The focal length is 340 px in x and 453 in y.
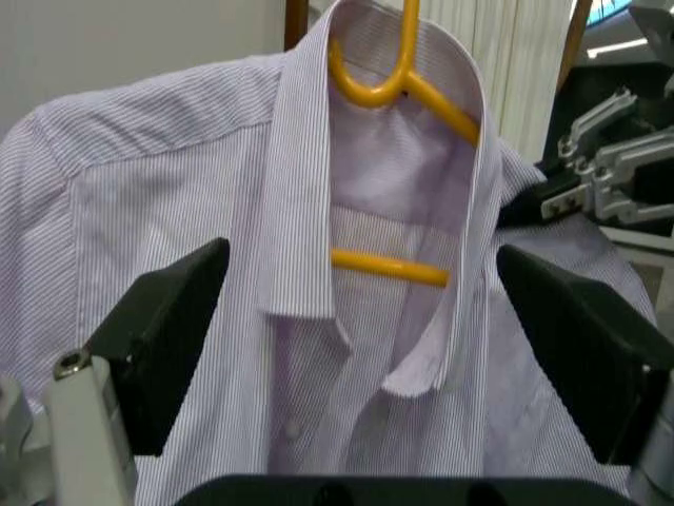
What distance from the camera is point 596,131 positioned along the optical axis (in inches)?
9.57

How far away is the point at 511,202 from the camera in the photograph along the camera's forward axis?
0.240 m

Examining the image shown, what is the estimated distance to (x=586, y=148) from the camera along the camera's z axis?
9.57 inches

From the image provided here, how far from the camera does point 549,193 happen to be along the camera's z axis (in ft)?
0.748

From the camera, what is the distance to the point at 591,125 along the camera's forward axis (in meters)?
0.244
